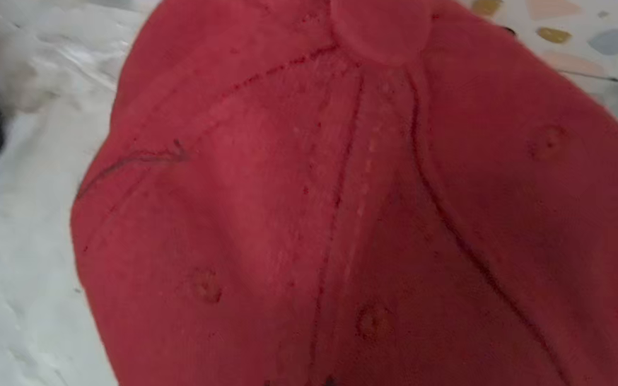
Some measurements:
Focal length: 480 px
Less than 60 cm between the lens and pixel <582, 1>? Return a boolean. true
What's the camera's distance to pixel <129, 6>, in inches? 15.8 in
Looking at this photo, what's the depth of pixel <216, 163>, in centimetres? 10.4 cm
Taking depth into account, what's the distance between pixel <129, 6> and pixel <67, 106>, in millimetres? 101 mm
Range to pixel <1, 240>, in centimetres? 34.2 cm
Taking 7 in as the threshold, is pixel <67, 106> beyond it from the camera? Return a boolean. true
